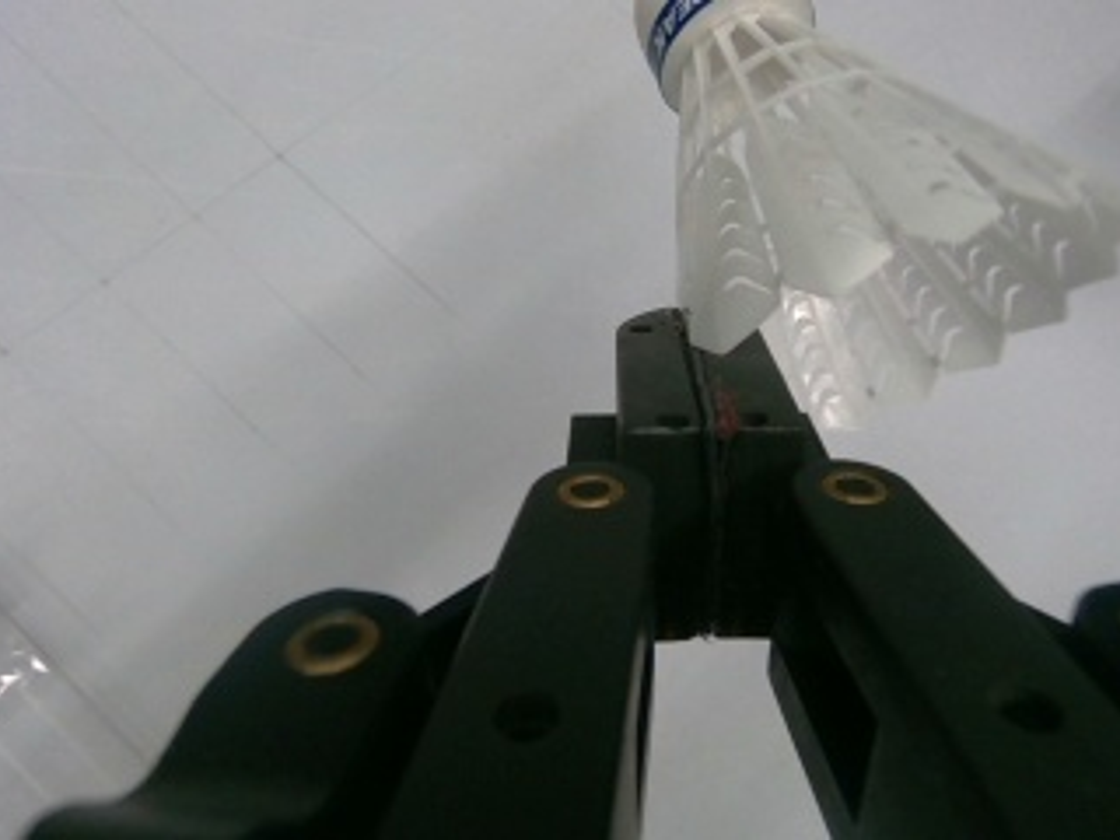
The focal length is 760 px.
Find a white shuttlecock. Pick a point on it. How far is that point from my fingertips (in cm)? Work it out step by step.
Where the fingertips would meet: pixel (675, 388), depth ≈ 10.8 cm
White shuttlecock: pixel (803, 176), depth ≈ 10.2 cm
Ahead = object depth - fingertip depth = 10.2 - 10.8 = -0.6 cm
Right of the fingertips ≈ 1.7 cm
Down from the fingertips ≈ -2.8 cm
Distance = sqrt(ahead^2 + right^2 + down^2) = sqrt((-0.6)^2 + 1.7^2 + (-2.8)^2) = 3.3 cm
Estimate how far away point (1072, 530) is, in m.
0.23
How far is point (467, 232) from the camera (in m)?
0.23
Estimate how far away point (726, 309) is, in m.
0.11
